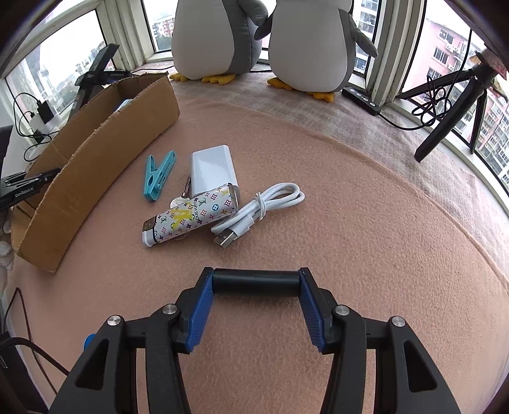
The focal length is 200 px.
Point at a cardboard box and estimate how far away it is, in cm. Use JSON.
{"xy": [101, 138], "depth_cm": 13.0}
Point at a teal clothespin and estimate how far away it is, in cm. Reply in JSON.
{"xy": [154, 177], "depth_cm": 16.0}
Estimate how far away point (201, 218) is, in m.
0.127
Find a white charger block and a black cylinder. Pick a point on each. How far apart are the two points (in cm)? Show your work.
White charger block: pixel (212, 170), depth ≈ 14.5 cm
Black cylinder: pixel (226, 281), depth ≈ 10.9 cm
Difference across the image ≈ 7.5 cm
Depth difference = 14.5 − 10.9 = 3.6 cm
Distance = √(difference across the image² + depth difference²) = √(7.5² + 3.6²) = 8.3 cm
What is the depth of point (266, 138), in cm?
19.1
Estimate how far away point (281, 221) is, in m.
0.149
